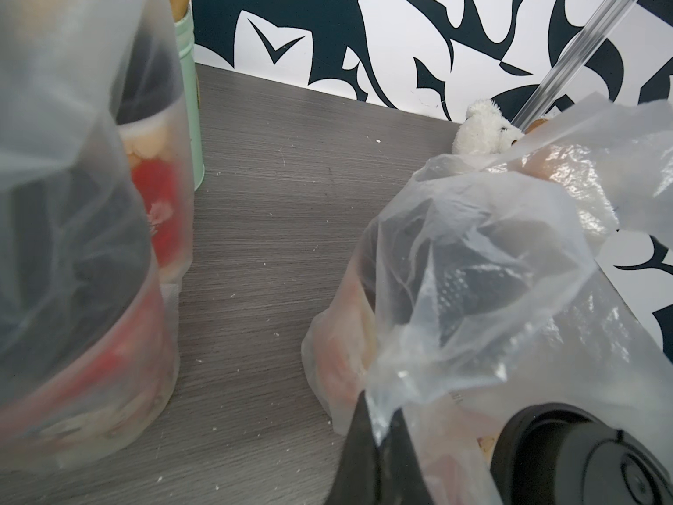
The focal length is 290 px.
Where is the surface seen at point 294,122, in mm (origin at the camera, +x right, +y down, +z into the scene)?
(-61, -189, 459)

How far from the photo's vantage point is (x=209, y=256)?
11.89 inches

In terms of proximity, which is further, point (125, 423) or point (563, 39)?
point (563, 39)

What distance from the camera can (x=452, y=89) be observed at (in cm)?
60.8

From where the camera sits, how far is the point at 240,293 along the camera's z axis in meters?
0.291

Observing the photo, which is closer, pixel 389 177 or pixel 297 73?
pixel 389 177

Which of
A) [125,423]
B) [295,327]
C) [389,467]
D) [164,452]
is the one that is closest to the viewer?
[389,467]

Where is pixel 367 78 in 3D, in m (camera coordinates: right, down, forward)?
(0.062, -0.315, 0.556)

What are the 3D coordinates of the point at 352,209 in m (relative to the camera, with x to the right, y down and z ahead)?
(0.025, -0.056, 0.395)

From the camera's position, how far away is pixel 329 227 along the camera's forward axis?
0.366 meters

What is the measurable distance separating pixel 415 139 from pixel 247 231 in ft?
1.239

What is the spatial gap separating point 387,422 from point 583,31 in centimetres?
84.9

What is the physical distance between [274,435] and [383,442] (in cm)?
20.0

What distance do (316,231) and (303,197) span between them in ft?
0.167

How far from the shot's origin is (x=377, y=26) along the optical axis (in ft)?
1.605

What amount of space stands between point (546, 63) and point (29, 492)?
93.2cm

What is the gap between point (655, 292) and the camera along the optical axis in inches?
18.31

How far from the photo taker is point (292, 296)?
306 millimetres

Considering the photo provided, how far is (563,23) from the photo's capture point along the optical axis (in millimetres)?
538

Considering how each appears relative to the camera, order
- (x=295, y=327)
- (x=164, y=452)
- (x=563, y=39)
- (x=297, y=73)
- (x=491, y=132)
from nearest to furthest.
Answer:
(x=164, y=452)
(x=295, y=327)
(x=491, y=132)
(x=297, y=73)
(x=563, y=39)

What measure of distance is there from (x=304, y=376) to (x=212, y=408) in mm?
72

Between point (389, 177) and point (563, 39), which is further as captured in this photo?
point (563, 39)

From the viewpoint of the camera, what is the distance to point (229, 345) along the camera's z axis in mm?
266
